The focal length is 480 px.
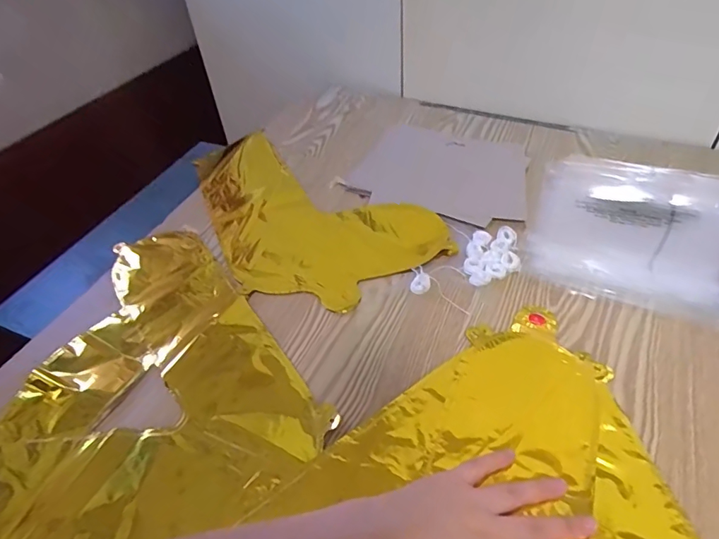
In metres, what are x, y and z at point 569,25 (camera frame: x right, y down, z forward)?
(0.290, -0.337, 0.656)

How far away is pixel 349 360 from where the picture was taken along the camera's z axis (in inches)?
17.80

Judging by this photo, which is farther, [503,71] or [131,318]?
[503,71]

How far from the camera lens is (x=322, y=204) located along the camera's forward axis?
621 millimetres

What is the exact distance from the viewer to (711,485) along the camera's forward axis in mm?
354

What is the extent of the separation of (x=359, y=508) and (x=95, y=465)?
229 mm

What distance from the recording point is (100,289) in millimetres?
522

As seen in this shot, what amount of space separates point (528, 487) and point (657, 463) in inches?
4.22

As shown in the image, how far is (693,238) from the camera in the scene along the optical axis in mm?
534

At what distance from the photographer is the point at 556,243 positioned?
0.545 metres

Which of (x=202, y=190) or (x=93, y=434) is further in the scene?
(x=202, y=190)

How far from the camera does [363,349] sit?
0.460 meters

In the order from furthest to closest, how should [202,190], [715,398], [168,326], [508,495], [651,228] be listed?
[202,190], [651,228], [168,326], [715,398], [508,495]

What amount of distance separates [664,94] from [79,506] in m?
0.812

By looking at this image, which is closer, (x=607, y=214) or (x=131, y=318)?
(x=131, y=318)

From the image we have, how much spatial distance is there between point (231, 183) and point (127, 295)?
0.747 feet

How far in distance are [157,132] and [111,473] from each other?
0.852 m

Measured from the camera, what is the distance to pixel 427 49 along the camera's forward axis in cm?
76.1

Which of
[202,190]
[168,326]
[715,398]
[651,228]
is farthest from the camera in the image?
[202,190]

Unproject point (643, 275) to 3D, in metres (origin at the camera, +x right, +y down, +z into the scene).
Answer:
(0.301, 0.006, 0.505)

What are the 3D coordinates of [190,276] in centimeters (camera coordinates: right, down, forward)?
(-19.2, 0.8, 53.9)

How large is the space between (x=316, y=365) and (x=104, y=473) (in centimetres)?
19.3

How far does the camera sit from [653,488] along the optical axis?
0.354 m
